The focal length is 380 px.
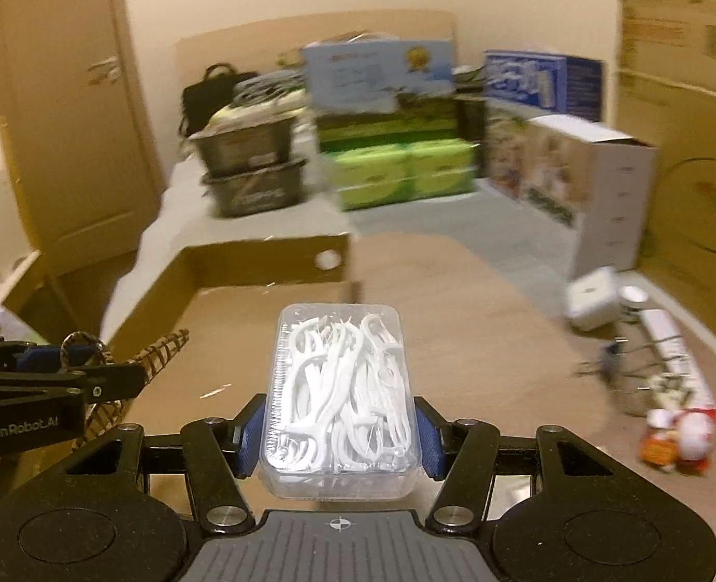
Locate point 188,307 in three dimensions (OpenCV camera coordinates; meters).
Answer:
(-0.210, 0.018, 0.450)

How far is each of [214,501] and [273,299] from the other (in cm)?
40.3

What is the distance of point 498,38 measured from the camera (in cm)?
136.6

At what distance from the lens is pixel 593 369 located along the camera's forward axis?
31.8 cm

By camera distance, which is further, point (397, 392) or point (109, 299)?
point (109, 299)

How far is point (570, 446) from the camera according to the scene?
7.6 centimetres

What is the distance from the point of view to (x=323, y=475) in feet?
0.351

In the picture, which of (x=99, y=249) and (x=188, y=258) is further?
(x=99, y=249)

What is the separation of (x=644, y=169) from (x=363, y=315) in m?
0.451

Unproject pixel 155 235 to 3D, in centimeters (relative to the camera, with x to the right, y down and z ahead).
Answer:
(-40.2, -11.5, 69.4)

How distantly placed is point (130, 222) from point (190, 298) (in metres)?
1.621

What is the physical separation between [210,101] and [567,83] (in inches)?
55.88

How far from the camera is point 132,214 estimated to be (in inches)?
67.05

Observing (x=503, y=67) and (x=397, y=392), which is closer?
(x=397, y=392)

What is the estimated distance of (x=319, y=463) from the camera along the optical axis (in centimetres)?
10.9

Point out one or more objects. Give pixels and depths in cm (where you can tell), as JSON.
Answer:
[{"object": "clear floss-pick box", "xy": [341, 399]}, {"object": "tan mat", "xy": [470, 315], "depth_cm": 40.2}, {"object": "red-and-white toy", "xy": [688, 433]}, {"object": "power strip", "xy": [672, 347]}, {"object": "white square case", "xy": [592, 297], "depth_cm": 35.0}]

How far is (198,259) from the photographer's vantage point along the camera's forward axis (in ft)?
1.503

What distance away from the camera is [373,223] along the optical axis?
2.007ft
